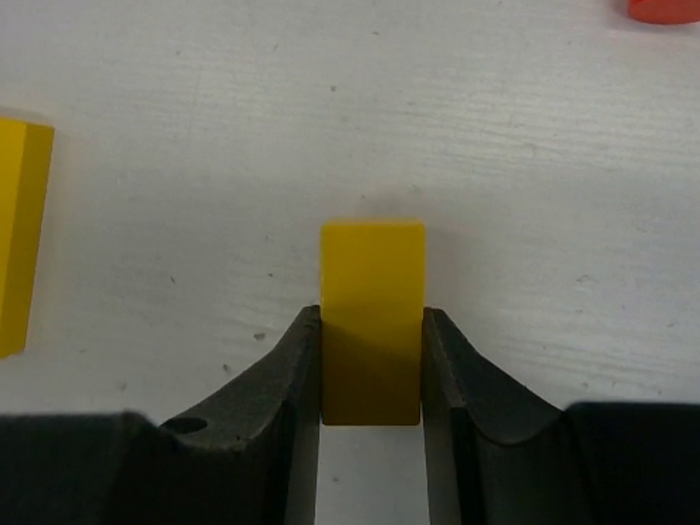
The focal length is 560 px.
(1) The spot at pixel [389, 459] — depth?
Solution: around 6.9 inches
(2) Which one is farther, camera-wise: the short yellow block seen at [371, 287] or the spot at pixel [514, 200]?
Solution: the spot at pixel [514, 200]
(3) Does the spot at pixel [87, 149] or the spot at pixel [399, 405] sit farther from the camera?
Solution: the spot at pixel [87, 149]
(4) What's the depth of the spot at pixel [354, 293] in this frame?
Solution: around 5.2 inches
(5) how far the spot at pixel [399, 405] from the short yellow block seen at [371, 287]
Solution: around 1.2 inches
